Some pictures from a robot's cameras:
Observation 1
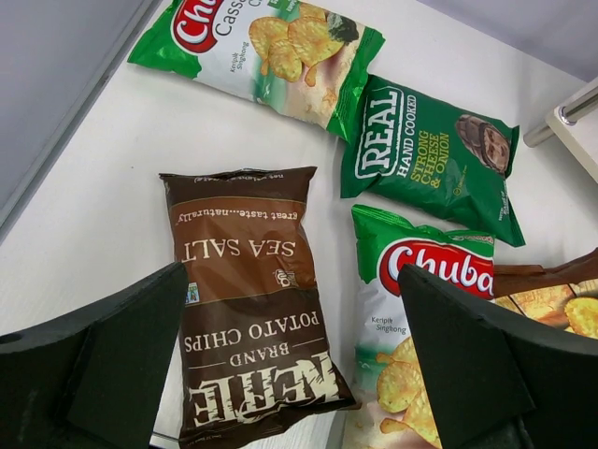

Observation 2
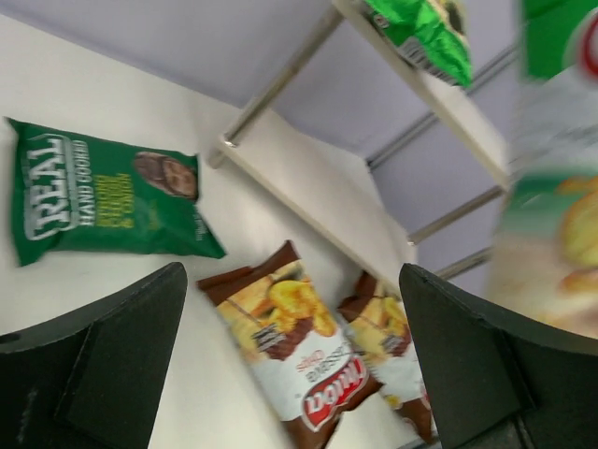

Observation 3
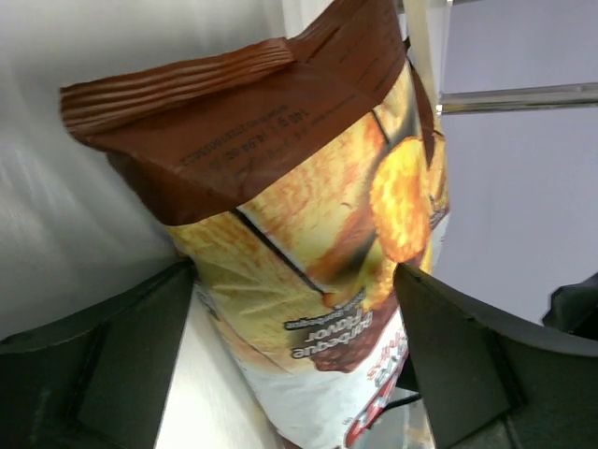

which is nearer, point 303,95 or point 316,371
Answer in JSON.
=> {"value": "point 303,95"}
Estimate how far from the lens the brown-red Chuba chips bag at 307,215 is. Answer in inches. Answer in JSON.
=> {"value_in": 4.4}
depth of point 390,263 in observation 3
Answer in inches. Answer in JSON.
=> {"value_in": 5.9}
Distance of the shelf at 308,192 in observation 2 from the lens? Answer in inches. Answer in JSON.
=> {"value_in": 27.2}
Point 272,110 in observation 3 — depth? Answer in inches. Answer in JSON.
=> {"value_in": 4.2}
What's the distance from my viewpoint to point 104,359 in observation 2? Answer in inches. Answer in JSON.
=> {"value_in": 3.4}
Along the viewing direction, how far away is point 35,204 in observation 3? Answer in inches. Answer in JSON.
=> {"value_in": 3.9}
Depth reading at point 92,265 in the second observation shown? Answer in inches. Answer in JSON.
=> {"value_in": 17.1}
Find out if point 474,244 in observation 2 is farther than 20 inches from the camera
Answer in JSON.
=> {"value": true}
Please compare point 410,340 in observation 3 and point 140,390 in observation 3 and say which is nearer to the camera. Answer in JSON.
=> {"value": "point 140,390 in observation 3"}
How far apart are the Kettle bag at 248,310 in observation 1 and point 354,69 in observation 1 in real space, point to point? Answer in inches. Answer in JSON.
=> {"value_in": 12.1}
